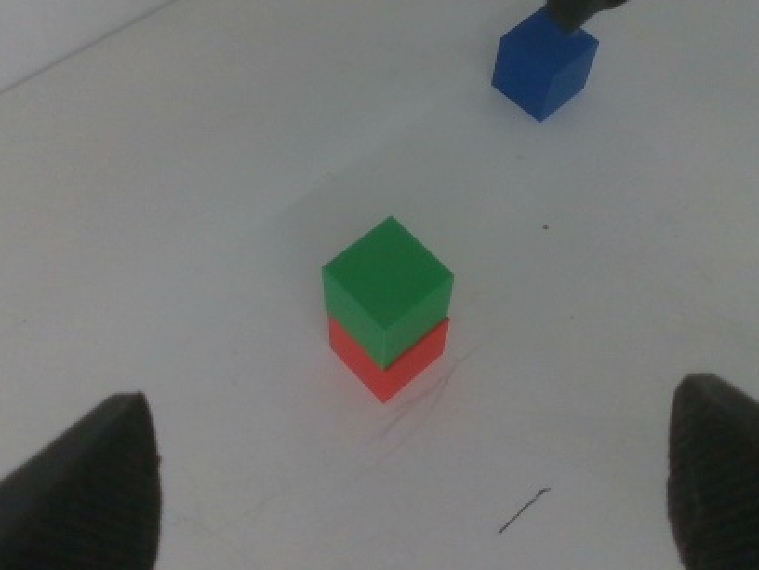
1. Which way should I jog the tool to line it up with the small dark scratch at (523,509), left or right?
right
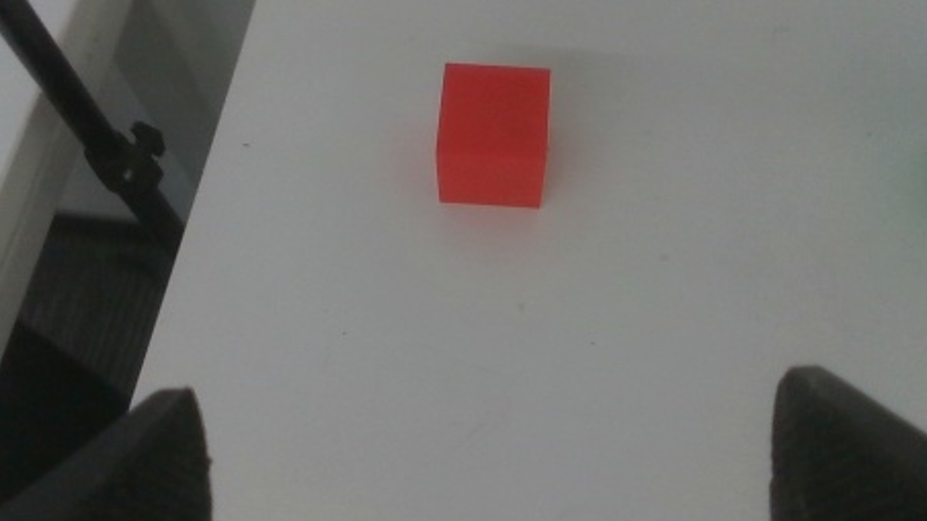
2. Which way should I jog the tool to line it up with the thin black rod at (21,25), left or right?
left
